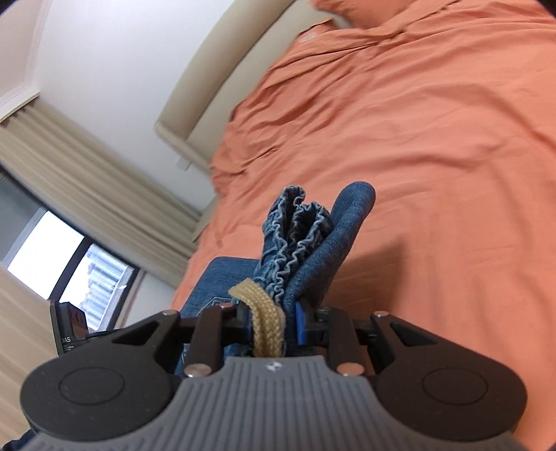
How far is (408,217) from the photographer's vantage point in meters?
0.277

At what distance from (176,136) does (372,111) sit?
4.558 ft

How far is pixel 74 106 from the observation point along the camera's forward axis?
140.5cm

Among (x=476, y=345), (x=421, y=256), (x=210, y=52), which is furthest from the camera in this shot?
(x=210, y=52)

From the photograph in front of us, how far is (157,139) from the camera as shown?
163.7 centimetres

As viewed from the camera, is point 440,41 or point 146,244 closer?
point 440,41

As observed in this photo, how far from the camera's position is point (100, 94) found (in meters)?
1.350

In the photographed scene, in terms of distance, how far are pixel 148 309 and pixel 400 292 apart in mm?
1699

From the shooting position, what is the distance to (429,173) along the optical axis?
0.908 feet

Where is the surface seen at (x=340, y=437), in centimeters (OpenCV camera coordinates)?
(1.2, 3.8, 3.5)

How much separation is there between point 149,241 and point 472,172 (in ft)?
5.729

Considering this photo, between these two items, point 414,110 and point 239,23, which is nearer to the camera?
point 414,110

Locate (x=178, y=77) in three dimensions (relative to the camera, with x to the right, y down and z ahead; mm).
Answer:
(-587, -950, 1282)

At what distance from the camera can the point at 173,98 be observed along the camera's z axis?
1.321 metres

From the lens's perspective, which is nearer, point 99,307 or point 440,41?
point 440,41

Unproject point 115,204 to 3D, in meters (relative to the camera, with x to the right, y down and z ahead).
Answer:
(-1.112, -0.203, 1.538)

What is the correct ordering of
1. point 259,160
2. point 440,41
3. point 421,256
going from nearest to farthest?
point 421,256 → point 440,41 → point 259,160

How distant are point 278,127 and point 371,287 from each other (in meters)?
0.786

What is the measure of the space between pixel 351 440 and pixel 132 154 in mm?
2164

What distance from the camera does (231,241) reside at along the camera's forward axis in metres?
0.733

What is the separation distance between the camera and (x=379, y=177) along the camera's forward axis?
0.360 m

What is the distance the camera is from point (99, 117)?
1.495 meters

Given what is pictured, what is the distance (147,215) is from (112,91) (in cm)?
96.7
